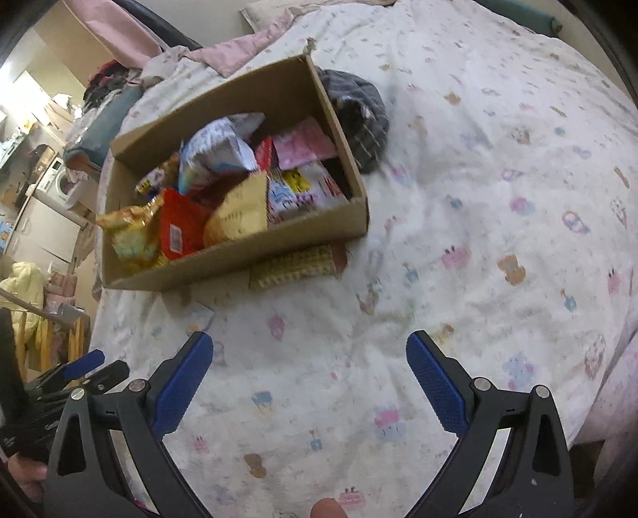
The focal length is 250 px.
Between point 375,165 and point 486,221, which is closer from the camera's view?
point 486,221

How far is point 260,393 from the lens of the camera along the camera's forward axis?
0.194 m

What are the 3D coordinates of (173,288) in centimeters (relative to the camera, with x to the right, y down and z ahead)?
(-17.3, 3.0, 27.8)

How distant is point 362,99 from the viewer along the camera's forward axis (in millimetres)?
242

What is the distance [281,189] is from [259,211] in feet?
0.148

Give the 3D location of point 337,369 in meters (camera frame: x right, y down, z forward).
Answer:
(0.022, 0.083, 0.183)

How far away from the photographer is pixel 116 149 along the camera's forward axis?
23.7 cm

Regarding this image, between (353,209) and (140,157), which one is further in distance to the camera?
(140,157)

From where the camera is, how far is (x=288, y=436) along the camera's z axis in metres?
0.169

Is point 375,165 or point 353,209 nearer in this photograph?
point 353,209

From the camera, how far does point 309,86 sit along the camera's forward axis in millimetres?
224

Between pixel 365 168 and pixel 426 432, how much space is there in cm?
26.6

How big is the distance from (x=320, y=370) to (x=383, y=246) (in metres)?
0.121

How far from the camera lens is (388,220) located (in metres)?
0.232

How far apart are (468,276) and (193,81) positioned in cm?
82.0

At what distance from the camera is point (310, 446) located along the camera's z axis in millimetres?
159

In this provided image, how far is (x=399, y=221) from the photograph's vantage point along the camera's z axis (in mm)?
224
